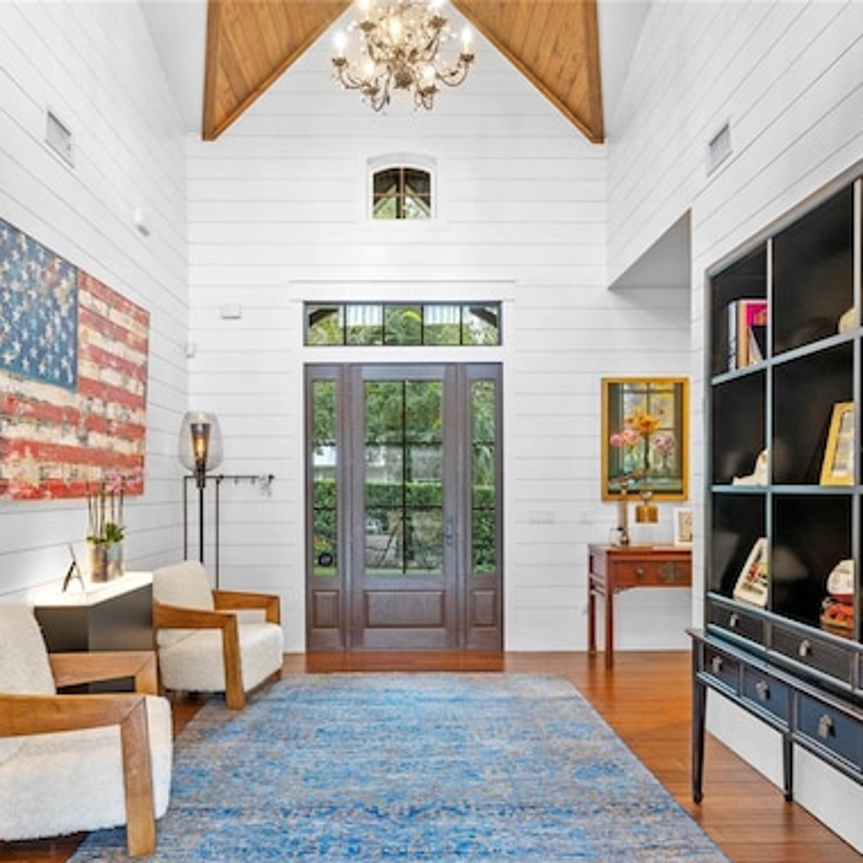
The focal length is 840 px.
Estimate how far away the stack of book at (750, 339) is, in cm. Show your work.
Opposite edges: (746, 298), (746, 367)
True span ≈ 25.5 cm
Span in the image = 367 − 298 = 69 px
Distance from the camera = focal length × true span / span in the image = 840 × 25.5 / 69 = 310.4 cm
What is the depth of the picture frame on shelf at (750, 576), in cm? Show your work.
Opposite edges: (766, 538), (747, 603)
True span ≈ 24.9 cm
Span in the image = √((766 − 747)² + (603 − 538)²) = 68 px
Distance from the camera = focal length × true span / span in the image = 840 × 24.9 / 68 = 307.6 cm
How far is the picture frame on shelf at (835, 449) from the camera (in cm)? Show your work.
Opposite edges: (840, 401), (837, 487)
True span ≈ 27.0 cm
Span in the image = √((840 − 837)² + (487 − 401)²) = 86 px
Distance from the camera = focal length × true span / span in the image = 840 × 27.0 / 86 = 263.7 cm
